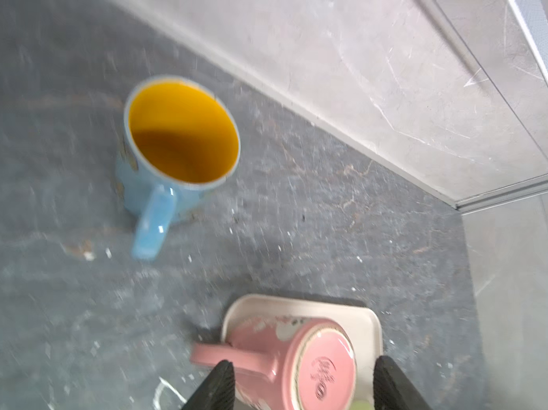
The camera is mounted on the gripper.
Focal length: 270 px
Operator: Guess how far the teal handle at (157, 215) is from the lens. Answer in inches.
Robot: 7.5 in.
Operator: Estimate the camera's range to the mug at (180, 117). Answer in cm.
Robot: 23.6 cm.
